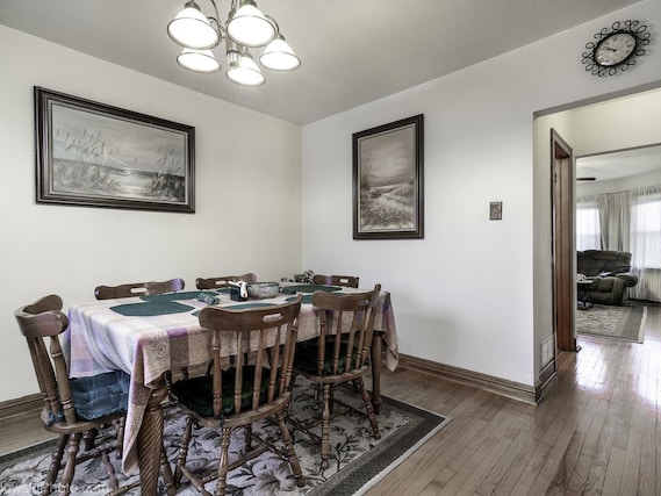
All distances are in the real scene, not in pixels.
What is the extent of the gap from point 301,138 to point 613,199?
23.4ft

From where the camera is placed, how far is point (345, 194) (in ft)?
12.7

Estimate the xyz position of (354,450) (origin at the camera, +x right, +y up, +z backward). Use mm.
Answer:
(139, -1139, -1931)

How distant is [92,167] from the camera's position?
269 cm

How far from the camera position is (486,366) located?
2.80 m

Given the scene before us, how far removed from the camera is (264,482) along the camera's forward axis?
167 centimetres

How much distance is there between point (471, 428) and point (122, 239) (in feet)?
9.72

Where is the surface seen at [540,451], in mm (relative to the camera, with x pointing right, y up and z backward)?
(1187, -1145, -1918)

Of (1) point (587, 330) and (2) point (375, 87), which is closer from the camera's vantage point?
(2) point (375, 87)

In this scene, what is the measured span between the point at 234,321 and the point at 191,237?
216cm

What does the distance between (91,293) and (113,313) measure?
126 centimetres

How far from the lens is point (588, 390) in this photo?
2705 mm

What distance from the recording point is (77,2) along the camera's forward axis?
2102 millimetres

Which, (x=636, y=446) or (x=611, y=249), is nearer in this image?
(x=636, y=446)

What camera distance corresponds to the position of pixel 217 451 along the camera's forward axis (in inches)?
76.0

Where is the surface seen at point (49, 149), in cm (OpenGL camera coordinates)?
(-202, 71, -249)

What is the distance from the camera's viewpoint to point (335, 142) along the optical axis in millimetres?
3966

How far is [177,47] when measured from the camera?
8.44ft

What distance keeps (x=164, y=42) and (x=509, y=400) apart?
368 centimetres

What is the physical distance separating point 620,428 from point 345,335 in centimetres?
182

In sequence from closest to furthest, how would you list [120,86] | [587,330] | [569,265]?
[120,86] < [569,265] < [587,330]

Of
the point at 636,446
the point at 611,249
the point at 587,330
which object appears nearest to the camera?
the point at 636,446

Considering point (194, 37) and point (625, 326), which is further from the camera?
point (625, 326)
